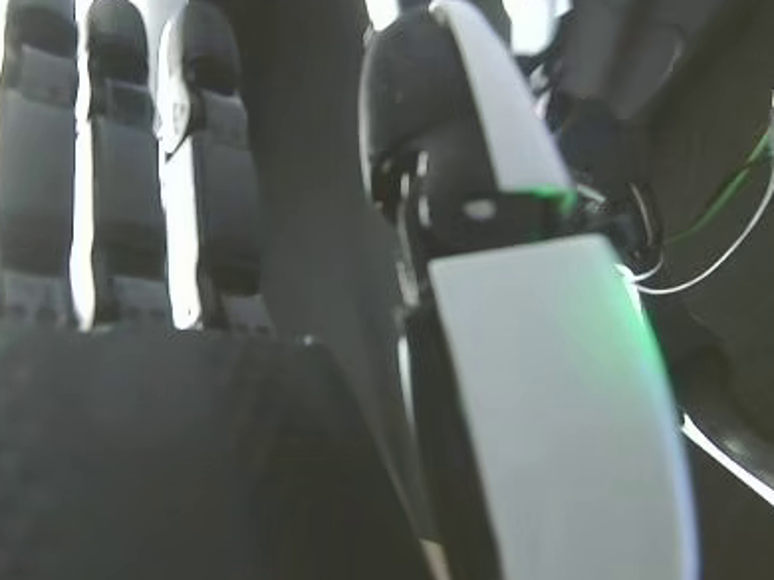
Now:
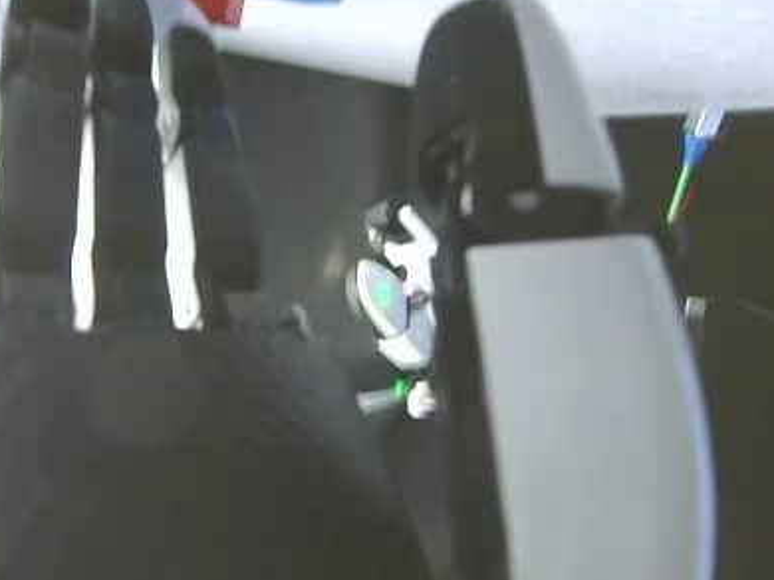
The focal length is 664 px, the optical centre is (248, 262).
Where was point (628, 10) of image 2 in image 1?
out of view
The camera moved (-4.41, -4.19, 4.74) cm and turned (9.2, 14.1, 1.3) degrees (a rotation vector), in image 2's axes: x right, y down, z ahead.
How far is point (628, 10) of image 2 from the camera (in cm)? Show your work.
Match in image 1: out of view, so can't triangulate
Depth by eye ≈ 24.7 cm
